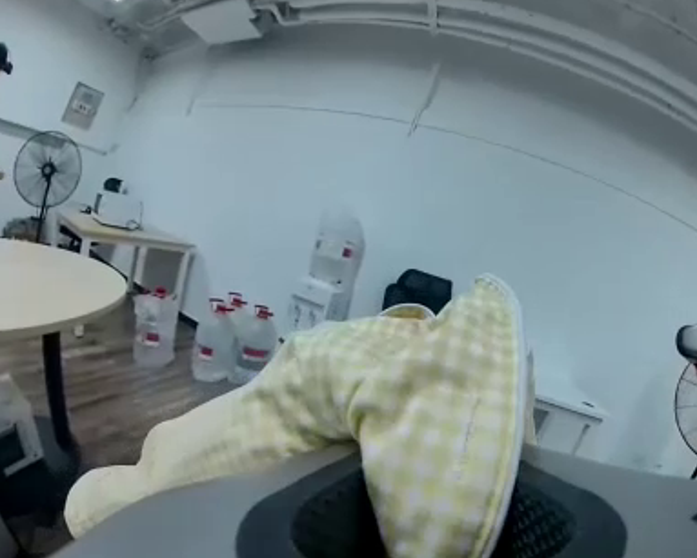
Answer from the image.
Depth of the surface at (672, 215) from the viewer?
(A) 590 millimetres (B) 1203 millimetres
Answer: B
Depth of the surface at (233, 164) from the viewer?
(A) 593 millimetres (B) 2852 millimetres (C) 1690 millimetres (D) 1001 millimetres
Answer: B
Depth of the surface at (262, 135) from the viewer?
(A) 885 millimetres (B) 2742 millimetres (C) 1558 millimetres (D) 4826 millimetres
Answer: B
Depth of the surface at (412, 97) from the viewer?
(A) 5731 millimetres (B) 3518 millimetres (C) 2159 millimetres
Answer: C
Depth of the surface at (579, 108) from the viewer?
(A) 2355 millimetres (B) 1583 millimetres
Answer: B
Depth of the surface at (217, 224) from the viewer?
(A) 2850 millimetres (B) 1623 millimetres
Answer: A
